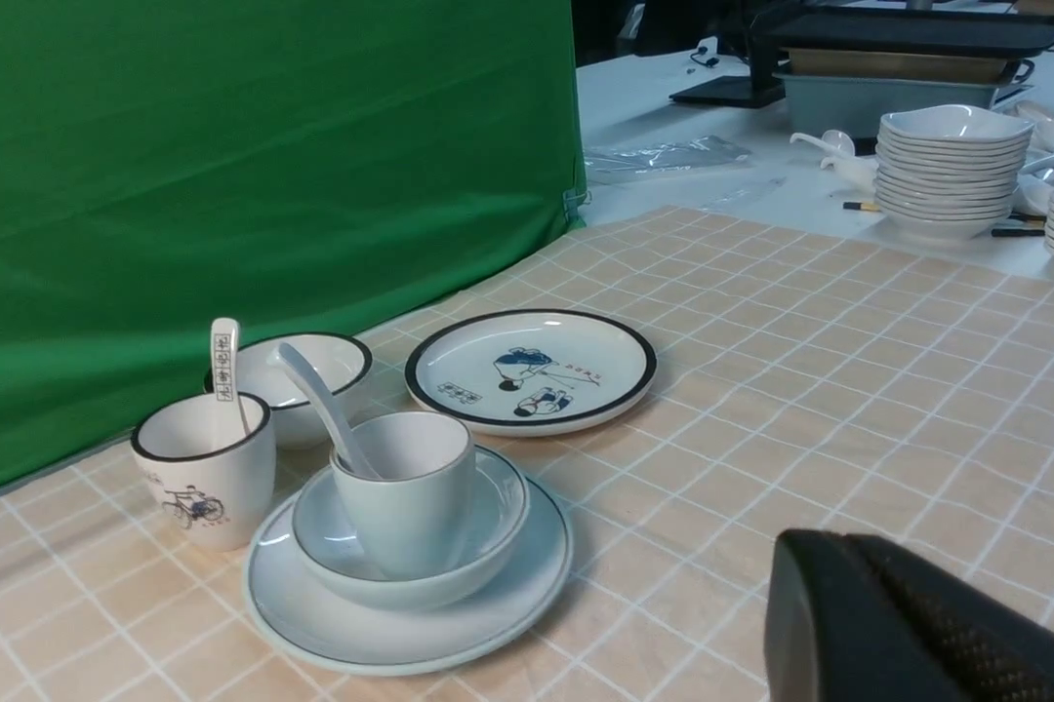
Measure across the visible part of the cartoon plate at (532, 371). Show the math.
Physical size ≈ 18.5 cm
Opposite edges: (405, 372), (654, 372)
Size in the image = 654 - 405 = 249 px
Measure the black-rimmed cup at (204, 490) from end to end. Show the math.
Physical size ≈ 9.1 cm
Opposite edges: (202, 395), (206, 548)
Size in the image = √((206 - 202)² + (548 - 395)²) = 153 px
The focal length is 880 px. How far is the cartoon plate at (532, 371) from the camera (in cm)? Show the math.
Depth = focal length · physical size / size in the image = 880 · 18.5 / 249 = 65.4 cm
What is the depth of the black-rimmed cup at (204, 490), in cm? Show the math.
Depth = focal length · physical size / size in the image = 880 · 9.1 / 153 = 52.3 cm
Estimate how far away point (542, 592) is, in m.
0.453
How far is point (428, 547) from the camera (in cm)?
43.6
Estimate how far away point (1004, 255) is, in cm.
85.3
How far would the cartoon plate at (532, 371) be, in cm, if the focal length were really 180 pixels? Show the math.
Depth = focal length · physical size / size in the image = 180 · 18.5 / 249 = 13.4 cm
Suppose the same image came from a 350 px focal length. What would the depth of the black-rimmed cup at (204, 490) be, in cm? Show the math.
Depth = focal length · physical size / size in the image = 350 · 9.1 / 153 = 20.8 cm
